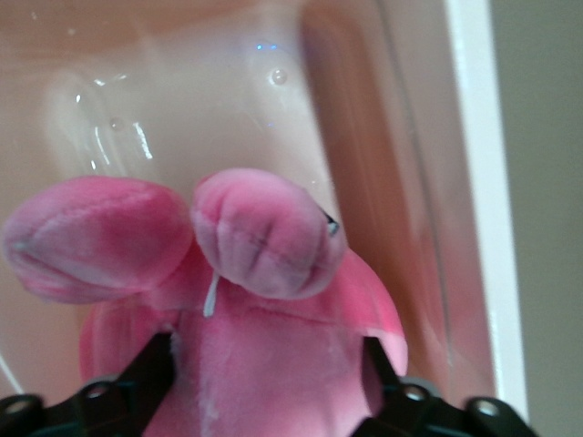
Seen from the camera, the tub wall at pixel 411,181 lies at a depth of 25.0 cm.
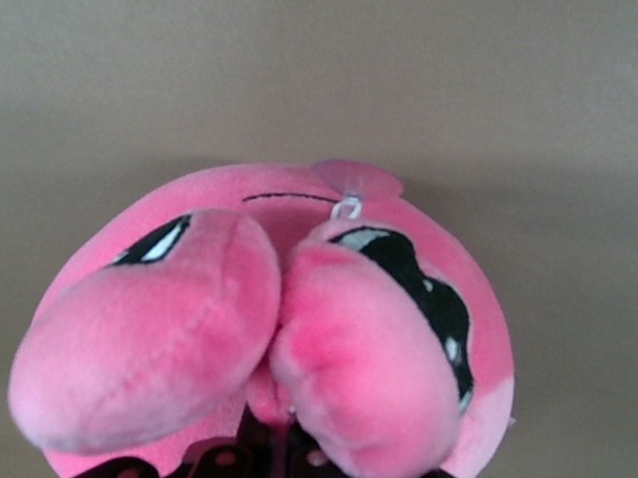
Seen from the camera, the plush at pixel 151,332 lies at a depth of 10.4 cm.
